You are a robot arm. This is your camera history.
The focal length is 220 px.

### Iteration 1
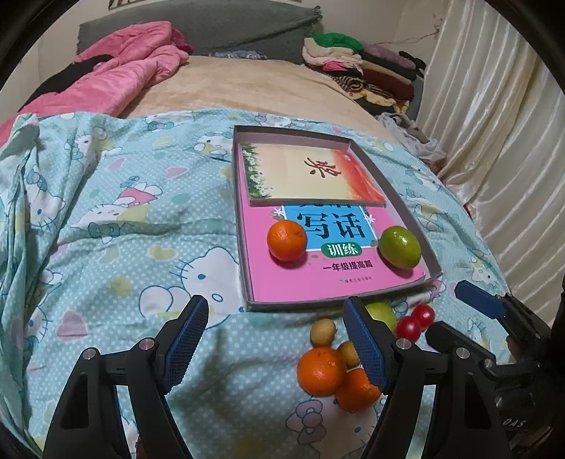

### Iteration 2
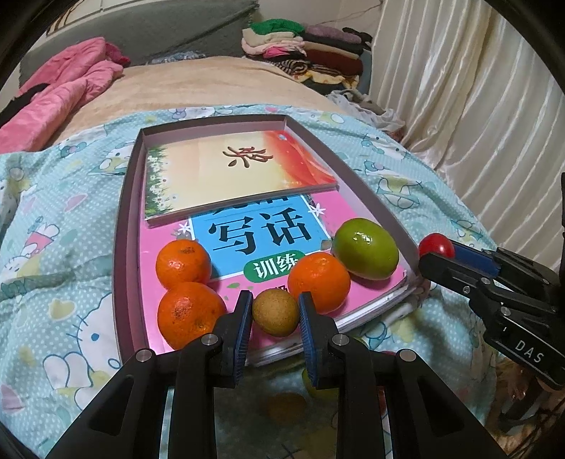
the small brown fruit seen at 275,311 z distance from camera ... 10.3 cm
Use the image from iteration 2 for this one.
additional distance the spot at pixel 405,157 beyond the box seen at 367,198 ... 16.6 cm
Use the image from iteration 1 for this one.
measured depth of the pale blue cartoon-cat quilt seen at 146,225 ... 19.7 cm
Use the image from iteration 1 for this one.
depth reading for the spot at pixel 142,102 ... 45.8 cm
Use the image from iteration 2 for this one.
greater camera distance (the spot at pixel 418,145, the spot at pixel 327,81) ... the spot at pixel 327,81
